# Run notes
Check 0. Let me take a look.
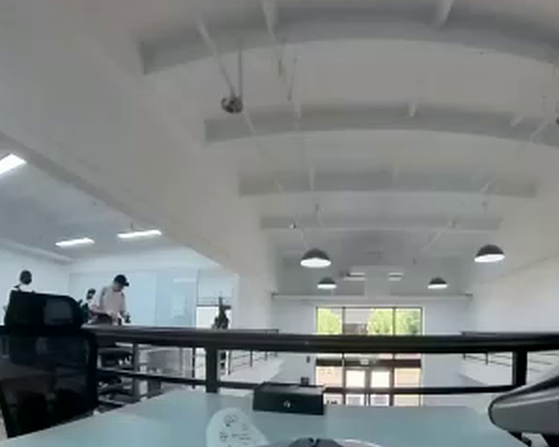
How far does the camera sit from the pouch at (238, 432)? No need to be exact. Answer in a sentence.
Relative to the camera, the pouch at (238, 432) sits at a depth of 0.5 metres.

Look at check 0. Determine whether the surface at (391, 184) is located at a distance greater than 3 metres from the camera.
yes

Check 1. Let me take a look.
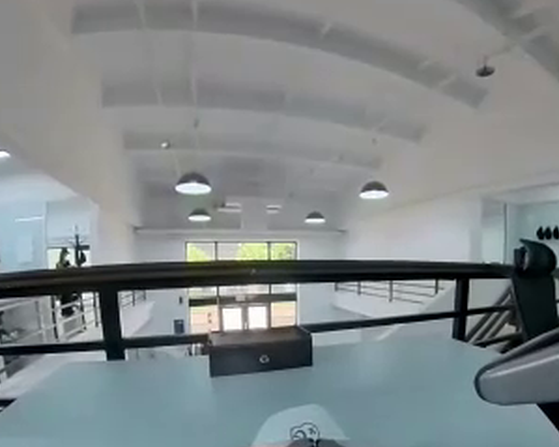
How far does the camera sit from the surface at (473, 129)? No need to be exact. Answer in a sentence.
The z-distance from the camera to the surface at (473, 129) is 4.4 metres.

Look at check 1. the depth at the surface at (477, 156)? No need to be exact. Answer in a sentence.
In camera coordinates, the surface at (477, 156) has a depth of 4.5 metres.

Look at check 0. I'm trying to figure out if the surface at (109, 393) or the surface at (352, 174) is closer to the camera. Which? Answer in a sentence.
Between the surface at (109, 393) and the surface at (352, 174), the lens is nearest to the surface at (109, 393).

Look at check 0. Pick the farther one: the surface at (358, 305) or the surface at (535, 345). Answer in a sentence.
In terms of distance to the camera, between the surface at (358, 305) and the surface at (535, 345) the larger belongs to the surface at (358, 305).

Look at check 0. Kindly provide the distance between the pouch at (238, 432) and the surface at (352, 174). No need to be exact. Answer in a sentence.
The vector from the pouch at (238, 432) to the surface at (352, 174) has a length of 4.9 metres.

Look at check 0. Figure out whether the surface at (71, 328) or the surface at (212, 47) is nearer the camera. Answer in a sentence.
Between the surface at (212, 47) and the surface at (71, 328), the lens is nearest to the surface at (71, 328).

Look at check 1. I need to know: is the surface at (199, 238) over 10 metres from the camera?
no

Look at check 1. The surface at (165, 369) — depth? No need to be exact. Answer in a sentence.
By my estimate, the surface at (165, 369) is 0.6 metres from the camera.

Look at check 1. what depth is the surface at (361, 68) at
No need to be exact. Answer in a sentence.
Relative to the camera, the surface at (361, 68) sits at a depth of 4.0 metres.

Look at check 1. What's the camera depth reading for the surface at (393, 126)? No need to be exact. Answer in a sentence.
The camera depth at the surface at (393, 126) is 5.1 metres.

